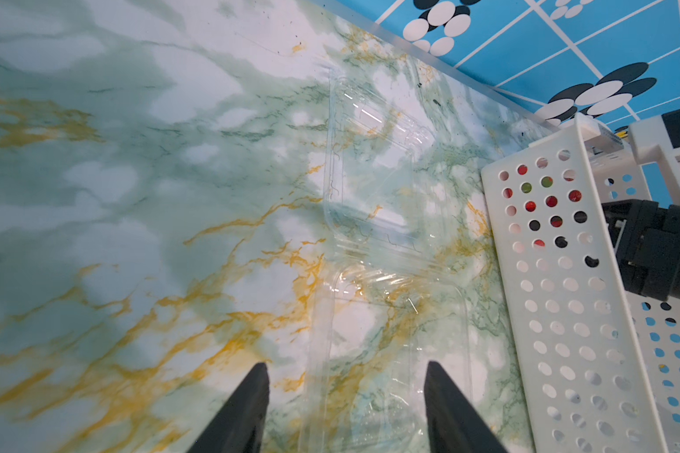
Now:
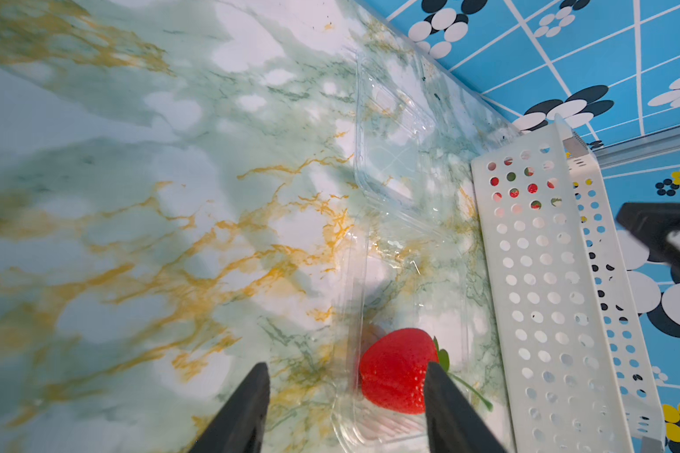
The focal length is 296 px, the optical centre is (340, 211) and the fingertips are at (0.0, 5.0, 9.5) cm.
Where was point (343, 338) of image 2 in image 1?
[320, 406]
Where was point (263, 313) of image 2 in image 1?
[218, 396]
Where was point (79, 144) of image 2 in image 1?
out of view
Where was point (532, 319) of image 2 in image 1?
[557, 352]
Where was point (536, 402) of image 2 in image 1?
[565, 447]
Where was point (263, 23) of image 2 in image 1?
[215, 58]
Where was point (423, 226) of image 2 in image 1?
[419, 258]
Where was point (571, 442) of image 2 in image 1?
out of view
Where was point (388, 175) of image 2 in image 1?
[374, 205]
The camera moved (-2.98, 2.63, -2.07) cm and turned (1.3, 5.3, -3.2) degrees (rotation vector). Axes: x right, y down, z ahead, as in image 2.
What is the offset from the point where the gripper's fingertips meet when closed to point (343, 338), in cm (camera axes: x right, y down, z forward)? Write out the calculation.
Match in image 1: (320, 406)
Lens distortion: small
Corrected for the turn = (320, 406) rotated by (-1.3, -5.3, 3.2) degrees = (280, 416)
Disparity in y = 416 - 338 = 78 px
Pixels from centre = 416 - 211 = 205 px
Depth = (focal length · move down - pixels from centre · move ahead) / disparity = (296 · 2.63 - 205 · (-2.07)) / 78 = (778.48 - (-424.35)) / 78 = 1202.83 / 78 = 15.4 cm
Right of the camera ≈ 0.1 cm
Down from the camera ≈ 6.2 cm
Offset = (right, down, depth) - fingertips = (0.1, 6.2, 15.4) - (0.0, 5.0, 9.5) = (0.1, 1.2, 5.9) cm
Would closing now pinch that exact spot? no
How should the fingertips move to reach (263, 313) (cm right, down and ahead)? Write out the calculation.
Match in image 1: (218, 396)
Lens distortion: small
Corrected for the turn = (218, 396) rotated by (-1.3, -5.3, 3.2) degrees = (171, 406)
Disparity in y = 406 - 313 = 93 px
Pixels from centre = 406 - 211 = 195 px
Depth = (focal length · move down - pixels from centre · move ahead) / disparity = (296 · 2.63 - 195 · (-2.07)) / 93 = (778.48 - (-403.65)) / 93 = 1182.13 / 93 = 12.7 cm
Right of the camera ≈ -3.3 cm
Down from the camera ≈ 4.1 cm
Offset = (right, down, depth) - fingertips = (-3.3, 4.1, 12.7) - (0.0, 5.0, 9.5) = (-3.3, -0.9, 3.2) cm
Would closing now pinch that exact spot? no
